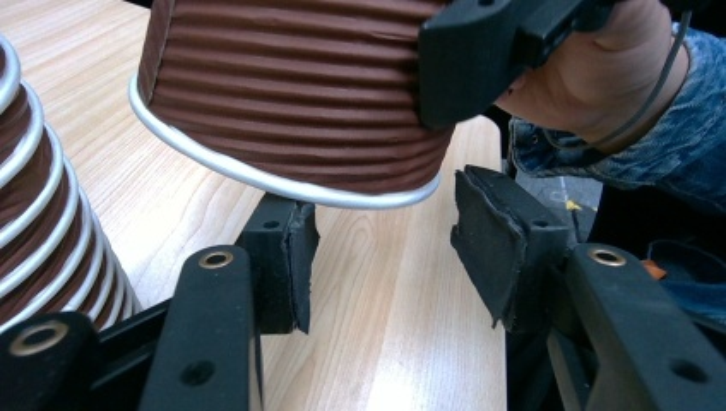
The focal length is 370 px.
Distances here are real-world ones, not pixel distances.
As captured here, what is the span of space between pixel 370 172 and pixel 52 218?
0.098 meters

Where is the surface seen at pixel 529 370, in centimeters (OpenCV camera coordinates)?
(13.3, 13.2, 29.6)

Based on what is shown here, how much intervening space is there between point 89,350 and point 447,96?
94mm

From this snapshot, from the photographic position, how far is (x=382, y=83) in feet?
0.310

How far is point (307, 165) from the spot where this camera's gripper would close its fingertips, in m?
0.030

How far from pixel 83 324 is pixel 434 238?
26.0cm

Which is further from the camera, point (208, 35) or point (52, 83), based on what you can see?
point (52, 83)

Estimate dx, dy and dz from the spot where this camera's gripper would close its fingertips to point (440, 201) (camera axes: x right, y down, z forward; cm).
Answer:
(5.9, -0.6, 21.9)

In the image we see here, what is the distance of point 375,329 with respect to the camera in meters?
0.239

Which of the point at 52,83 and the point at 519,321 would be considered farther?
the point at 52,83

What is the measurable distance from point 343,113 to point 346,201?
0.024 metres

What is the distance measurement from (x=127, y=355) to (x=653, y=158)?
0.250m

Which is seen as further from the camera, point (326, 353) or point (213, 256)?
point (326, 353)

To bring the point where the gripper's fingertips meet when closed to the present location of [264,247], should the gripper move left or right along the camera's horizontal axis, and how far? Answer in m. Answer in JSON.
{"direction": "left", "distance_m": 0.031}

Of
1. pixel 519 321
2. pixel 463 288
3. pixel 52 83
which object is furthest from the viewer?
pixel 52 83

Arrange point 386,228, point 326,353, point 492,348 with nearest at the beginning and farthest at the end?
point 326,353, point 492,348, point 386,228

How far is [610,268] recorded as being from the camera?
0.071 m

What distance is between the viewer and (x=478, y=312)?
26.3 centimetres

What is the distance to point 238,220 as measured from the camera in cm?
27.6

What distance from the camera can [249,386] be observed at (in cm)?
5.0

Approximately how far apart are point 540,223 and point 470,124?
1.186 feet

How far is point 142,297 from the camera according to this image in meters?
0.224

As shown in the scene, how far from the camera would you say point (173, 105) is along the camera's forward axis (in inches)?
3.90

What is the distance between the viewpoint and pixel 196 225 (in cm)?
26.6

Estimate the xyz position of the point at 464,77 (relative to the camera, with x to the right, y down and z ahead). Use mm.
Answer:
(26, -33, 95)

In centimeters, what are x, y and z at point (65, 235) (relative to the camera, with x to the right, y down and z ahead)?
(-9.8, 1.0, 12.1)

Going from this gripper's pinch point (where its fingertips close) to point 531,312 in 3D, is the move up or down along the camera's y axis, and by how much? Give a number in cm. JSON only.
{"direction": "down", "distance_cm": 2.3}
